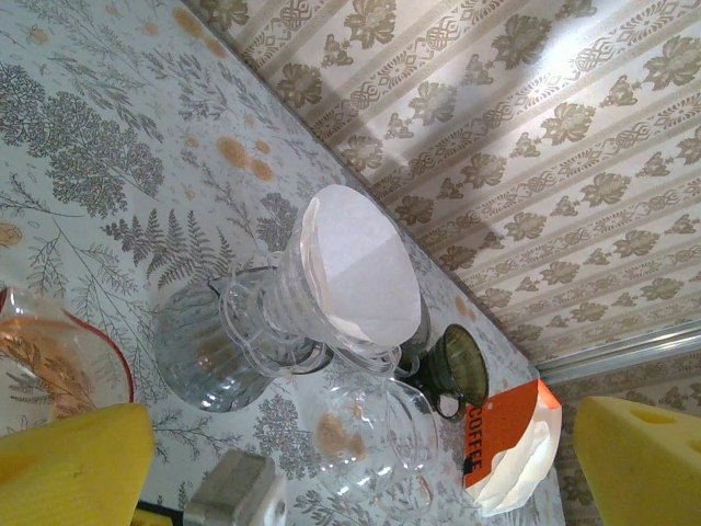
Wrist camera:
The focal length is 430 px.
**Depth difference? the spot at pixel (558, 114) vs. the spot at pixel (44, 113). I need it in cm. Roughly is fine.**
Approx. 27 cm.

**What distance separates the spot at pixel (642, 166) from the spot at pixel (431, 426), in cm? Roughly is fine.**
Approx. 50 cm.

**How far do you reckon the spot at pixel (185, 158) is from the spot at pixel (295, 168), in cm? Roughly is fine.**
Approx. 17 cm.

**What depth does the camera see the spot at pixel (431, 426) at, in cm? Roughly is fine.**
Approx. 56 cm.

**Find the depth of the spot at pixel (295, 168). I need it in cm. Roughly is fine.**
Approx. 57 cm.

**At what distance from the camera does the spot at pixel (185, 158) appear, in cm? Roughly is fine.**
Approx. 43 cm.

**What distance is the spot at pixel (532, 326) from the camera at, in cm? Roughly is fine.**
Approx. 93 cm.

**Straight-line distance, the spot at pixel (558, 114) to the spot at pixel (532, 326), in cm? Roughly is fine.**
Approx. 49 cm.

